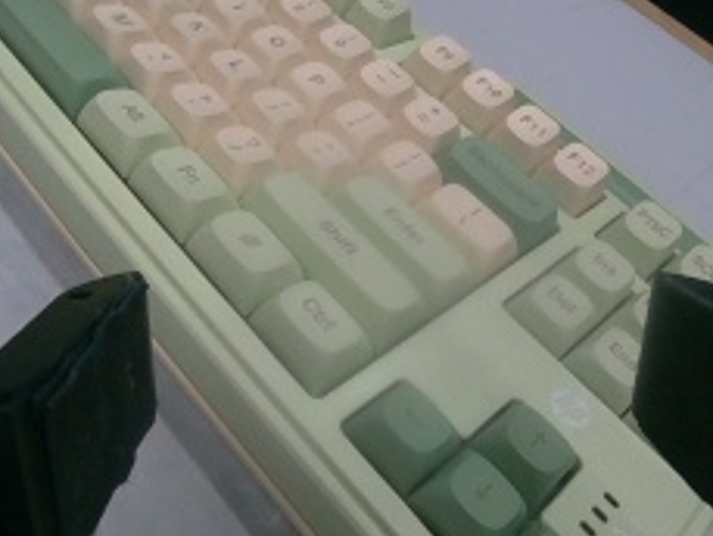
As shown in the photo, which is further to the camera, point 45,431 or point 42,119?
point 42,119

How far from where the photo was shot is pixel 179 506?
13.5cm

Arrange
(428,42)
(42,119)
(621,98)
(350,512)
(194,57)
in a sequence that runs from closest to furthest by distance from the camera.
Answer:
(350,512) < (42,119) < (194,57) < (428,42) < (621,98)

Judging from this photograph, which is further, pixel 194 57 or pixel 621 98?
pixel 621 98

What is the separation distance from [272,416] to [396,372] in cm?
3.0

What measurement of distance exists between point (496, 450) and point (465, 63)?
0.13m

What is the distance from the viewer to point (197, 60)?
19.2 cm

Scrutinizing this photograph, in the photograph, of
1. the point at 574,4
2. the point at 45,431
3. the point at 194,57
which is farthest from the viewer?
the point at 574,4

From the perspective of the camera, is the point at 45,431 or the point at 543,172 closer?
the point at 45,431

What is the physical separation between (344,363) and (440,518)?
0.118 feet

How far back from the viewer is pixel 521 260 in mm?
181

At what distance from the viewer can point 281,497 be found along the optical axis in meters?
0.14

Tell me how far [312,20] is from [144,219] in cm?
9.5

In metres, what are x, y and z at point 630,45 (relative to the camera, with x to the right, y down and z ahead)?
(0.153, -0.124, 0.384)

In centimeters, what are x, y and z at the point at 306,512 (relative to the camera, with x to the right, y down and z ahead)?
(-1.0, 4.8, 13.2)

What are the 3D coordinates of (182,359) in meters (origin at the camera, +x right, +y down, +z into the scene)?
(-0.038, 0.020, 0.146)

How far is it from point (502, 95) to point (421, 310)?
89 millimetres

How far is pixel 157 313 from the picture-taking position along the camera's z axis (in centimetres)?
14.7

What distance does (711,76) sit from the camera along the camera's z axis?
1.297 feet

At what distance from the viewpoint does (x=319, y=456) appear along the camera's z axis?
0.13 m

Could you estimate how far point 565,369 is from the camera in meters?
0.16

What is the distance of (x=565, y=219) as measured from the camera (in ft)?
0.64

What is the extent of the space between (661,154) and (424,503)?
0.24 m
